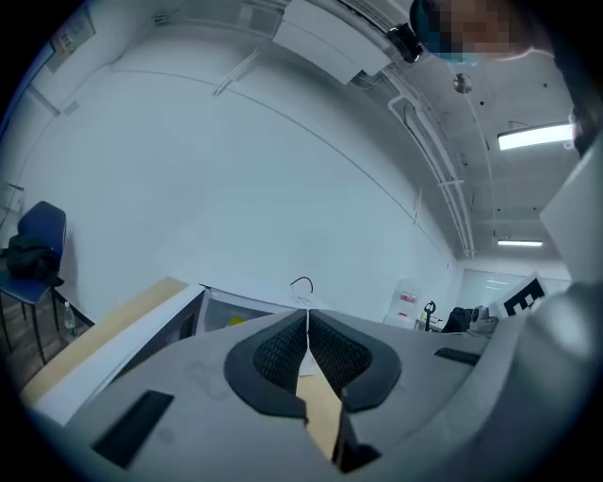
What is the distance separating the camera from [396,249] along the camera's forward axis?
1.457m

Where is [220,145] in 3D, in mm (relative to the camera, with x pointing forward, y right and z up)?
(696, -508, 576)

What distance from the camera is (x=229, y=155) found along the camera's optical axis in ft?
2.384

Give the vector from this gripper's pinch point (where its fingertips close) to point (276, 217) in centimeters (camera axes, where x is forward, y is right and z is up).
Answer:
(75.8, -17.7, 19.1)

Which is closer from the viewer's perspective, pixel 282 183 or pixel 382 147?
pixel 282 183

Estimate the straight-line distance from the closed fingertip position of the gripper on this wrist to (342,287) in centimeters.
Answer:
110.4

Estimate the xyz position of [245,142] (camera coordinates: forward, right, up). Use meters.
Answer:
(0.762, -0.369, 0.620)

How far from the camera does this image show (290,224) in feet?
2.983

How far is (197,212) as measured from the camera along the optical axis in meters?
0.669

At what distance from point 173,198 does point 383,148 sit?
2.015 metres

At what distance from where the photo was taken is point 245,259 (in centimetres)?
79.2

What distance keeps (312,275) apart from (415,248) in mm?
1689

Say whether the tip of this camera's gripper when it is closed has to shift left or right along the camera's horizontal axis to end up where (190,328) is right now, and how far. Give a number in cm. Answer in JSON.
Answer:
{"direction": "left", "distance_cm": 24.1}

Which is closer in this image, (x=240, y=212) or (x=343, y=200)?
(x=240, y=212)

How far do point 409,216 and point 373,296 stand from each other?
1156mm

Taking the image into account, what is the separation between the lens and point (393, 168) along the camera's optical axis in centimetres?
144.6

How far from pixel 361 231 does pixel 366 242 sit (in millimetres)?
120

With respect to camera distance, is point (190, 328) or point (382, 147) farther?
point (382, 147)

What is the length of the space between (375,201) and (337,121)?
0.847 m

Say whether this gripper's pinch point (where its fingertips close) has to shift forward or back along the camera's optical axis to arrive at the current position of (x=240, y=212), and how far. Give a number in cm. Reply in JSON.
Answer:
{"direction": "forward", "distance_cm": 66.4}

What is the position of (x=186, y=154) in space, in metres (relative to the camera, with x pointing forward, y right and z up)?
(0.613, -0.685, 0.498)

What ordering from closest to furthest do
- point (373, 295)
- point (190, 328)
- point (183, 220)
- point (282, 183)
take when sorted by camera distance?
point (190, 328) → point (183, 220) → point (282, 183) → point (373, 295)

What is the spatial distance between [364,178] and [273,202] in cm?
89.8

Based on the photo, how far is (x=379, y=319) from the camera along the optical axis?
1385 mm

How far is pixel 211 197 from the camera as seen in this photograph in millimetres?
699

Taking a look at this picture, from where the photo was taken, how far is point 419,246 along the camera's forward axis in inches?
69.41

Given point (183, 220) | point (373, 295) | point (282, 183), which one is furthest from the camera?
point (373, 295)
